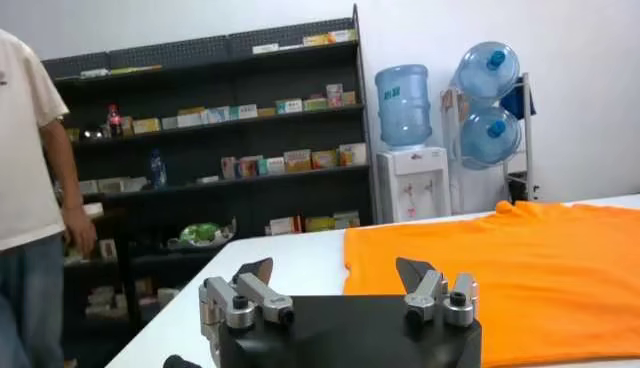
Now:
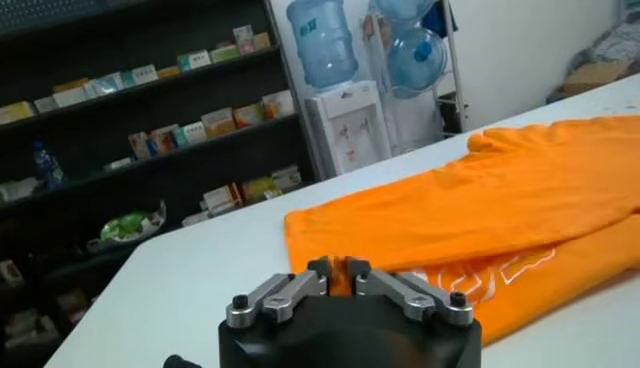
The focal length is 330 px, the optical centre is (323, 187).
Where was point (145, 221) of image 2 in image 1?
[218, 232]
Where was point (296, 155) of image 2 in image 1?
[359, 202]
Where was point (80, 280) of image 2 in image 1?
[152, 271]
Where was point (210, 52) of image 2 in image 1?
[304, 101]
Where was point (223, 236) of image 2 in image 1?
[294, 250]
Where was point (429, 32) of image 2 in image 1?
[506, 112]
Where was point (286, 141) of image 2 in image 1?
[353, 188]
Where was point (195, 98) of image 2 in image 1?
[283, 137]
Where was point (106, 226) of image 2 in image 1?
[186, 229]
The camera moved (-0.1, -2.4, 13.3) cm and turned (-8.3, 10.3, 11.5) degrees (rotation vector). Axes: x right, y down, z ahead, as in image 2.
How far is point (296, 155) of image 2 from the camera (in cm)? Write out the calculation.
In image 1: (359, 202)
Lens distortion: small
With the camera's turn undone = (359, 202) rotated by (8.3, -10.3, -11.5) degrees = (297, 153)
Parallax in y = 153 - 155 = -2 px, too small to triangulate
Depth ≈ 185.7 cm
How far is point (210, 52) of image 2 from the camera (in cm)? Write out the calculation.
In image 1: (304, 101)
Lens distortion: small
With the camera's turn undone = (304, 101) rotated by (8.3, -10.3, -11.5) degrees = (217, 56)
Parallax in x = 217 - 210 = 7 px, too small to triangulate
Depth ≈ 153.7 cm
